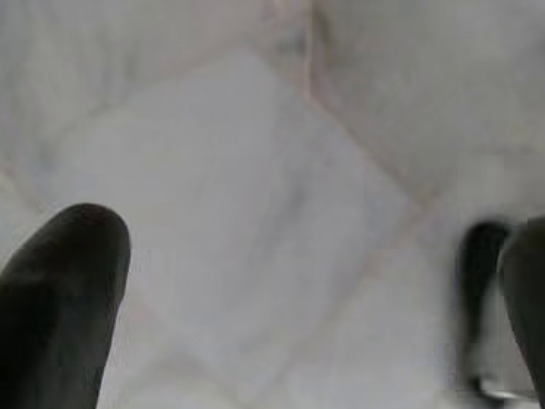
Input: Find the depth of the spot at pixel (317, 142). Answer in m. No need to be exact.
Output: Roughly 0.62 metres.
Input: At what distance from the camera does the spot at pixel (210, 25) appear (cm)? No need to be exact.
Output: Roughly 62 centimetres.
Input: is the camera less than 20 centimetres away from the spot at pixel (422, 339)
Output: No.
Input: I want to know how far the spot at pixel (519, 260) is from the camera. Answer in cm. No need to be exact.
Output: Roughly 10 centimetres.
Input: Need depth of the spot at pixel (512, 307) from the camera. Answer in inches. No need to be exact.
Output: Roughly 4 inches.
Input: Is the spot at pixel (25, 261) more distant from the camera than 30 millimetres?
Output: Yes.
